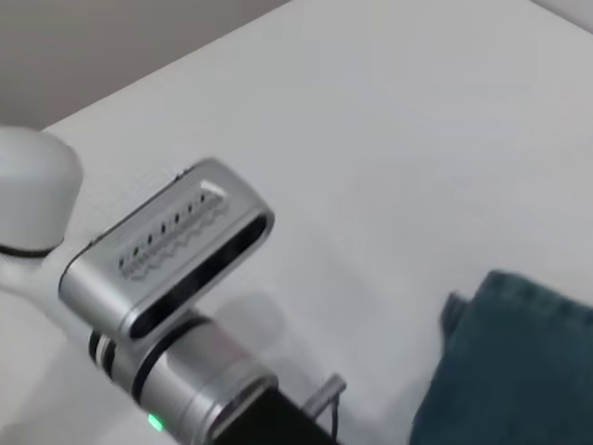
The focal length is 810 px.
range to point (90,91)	135.8 cm.
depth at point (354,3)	85.6 cm.
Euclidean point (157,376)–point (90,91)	103.8 cm.
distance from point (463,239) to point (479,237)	1.1 cm.
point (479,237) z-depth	57.7 cm.
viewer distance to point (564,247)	54.9 cm.
